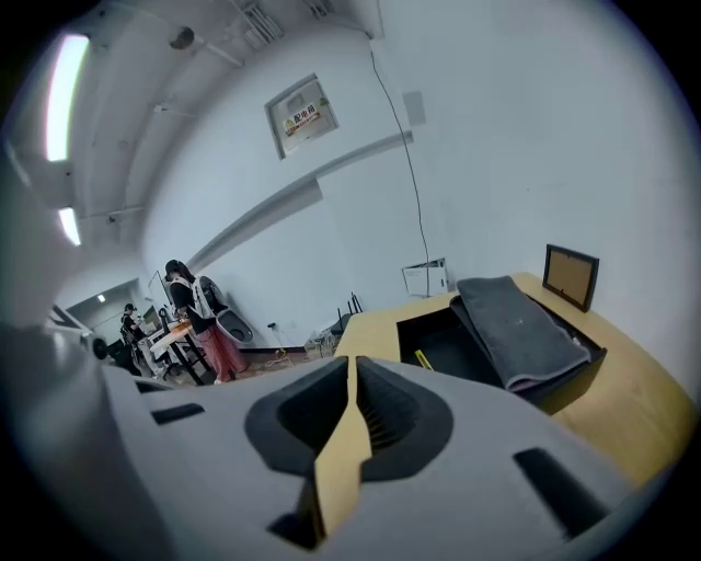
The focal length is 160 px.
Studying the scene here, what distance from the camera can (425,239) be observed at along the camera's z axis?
0.968 meters

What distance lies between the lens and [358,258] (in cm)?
112.1

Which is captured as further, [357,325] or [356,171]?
[356,171]

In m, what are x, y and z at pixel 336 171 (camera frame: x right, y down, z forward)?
(-0.096, -0.681, 0.955)

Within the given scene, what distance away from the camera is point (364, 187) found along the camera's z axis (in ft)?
3.125

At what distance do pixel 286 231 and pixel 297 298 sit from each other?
59.7 cm

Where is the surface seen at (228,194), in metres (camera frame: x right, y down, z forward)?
(-1.077, -0.723, 1.157)

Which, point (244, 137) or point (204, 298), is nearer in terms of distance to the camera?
point (244, 137)

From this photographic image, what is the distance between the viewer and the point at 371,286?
1.166 metres

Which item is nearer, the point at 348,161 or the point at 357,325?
the point at 357,325

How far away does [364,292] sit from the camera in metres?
1.196

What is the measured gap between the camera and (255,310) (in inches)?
65.82

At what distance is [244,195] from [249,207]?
0.376 ft

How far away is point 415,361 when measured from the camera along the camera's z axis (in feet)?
0.969

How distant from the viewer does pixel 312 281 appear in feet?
4.437

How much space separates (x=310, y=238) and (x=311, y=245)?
0.060 metres

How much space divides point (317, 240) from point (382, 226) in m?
0.510

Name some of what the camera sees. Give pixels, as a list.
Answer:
- person (194,313)
